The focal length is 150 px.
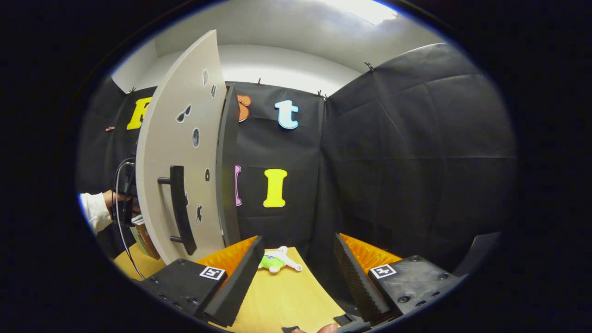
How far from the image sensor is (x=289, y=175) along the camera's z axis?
1144mm

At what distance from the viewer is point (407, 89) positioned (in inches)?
17.78

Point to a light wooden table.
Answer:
(286,296)

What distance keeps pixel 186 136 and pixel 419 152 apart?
751 millimetres

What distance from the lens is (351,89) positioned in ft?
2.807

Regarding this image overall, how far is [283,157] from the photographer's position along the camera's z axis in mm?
1119

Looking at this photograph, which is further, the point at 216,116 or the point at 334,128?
the point at 334,128

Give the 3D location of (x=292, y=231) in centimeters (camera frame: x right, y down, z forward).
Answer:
(-3.9, 59.1, 116.7)

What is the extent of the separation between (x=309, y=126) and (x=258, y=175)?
623 millimetres

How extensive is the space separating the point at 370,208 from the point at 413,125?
518 mm

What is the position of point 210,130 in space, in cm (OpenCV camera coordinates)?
(-24.6, -12.9, 35.9)

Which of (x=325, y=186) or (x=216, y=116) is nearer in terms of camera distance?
(x=216, y=116)

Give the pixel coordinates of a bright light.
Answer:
[365,9]

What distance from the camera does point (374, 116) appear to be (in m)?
0.688

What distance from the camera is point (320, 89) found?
1273 millimetres

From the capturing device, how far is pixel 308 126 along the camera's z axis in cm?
119.6

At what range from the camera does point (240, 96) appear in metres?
0.970

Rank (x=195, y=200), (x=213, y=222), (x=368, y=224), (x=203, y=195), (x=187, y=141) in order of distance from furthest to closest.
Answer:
(x=368, y=224) → (x=213, y=222) → (x=203, y=195) → (x=195, y=200) → (x=187, y=141)

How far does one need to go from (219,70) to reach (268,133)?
757 mm
